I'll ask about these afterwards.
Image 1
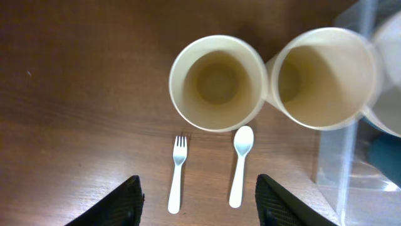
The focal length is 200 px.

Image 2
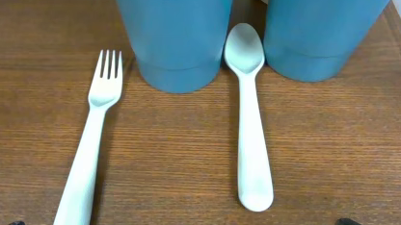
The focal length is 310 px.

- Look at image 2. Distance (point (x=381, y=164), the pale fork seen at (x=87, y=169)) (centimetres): 20
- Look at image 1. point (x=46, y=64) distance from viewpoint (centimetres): 38
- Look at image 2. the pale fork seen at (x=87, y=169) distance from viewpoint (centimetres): 20
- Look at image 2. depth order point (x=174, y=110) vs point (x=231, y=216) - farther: point (x=174, y=110)
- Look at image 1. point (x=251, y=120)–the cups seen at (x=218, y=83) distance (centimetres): 9
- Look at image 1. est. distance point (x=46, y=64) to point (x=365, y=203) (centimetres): 65
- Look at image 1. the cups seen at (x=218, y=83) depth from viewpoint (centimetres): 36
